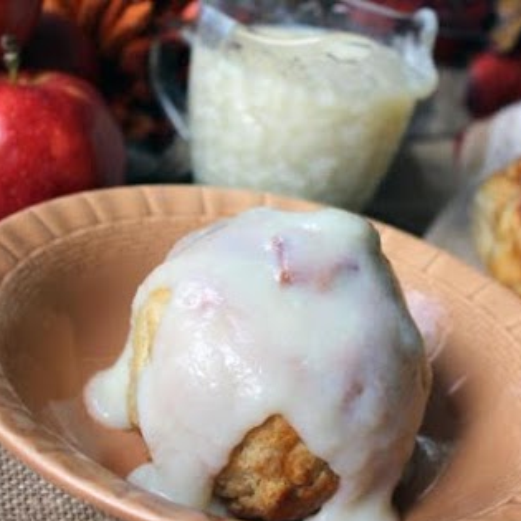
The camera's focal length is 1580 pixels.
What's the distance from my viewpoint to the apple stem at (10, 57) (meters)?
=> The apple stem at (10, 57) sits about 0.567 m away.
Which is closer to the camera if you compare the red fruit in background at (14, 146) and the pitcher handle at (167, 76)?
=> The red fruit in background, I think.
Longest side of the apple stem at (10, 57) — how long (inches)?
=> Around 0.7 in, longest side.
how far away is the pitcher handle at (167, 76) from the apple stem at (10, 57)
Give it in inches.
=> Best guess: 5.1 in.
